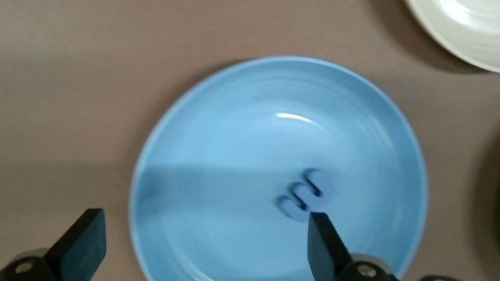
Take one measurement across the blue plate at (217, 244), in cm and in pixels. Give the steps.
Actual size ≈ 19.3 cm
Opposite edges: (133, 181), (426, 181)
Apparent size = 426 − 133 = 293 px
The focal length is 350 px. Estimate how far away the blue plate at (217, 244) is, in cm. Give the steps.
Depth = focal length × actual size / apparent size = 350 × 19.3 / 293 = 23.1 cm
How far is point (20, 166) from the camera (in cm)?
22.9
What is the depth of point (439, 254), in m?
0.271
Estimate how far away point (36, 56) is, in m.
0.224
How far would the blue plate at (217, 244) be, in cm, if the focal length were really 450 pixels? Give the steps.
Depth = focal length × actual size / apparent size = 450 × 19.3 / 293 = 29.6 cm
